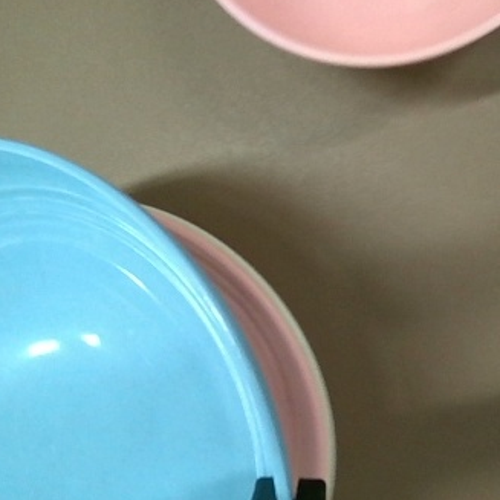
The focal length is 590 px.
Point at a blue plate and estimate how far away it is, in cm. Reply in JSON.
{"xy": [23, 390], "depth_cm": 18.0}
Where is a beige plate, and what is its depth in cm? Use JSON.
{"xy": [329, 442], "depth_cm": 24.4}
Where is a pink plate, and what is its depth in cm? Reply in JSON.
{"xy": [285, 375], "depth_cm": 24.4}
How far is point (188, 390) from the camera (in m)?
0.169
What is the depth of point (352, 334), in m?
0.247
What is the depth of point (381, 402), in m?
0.250
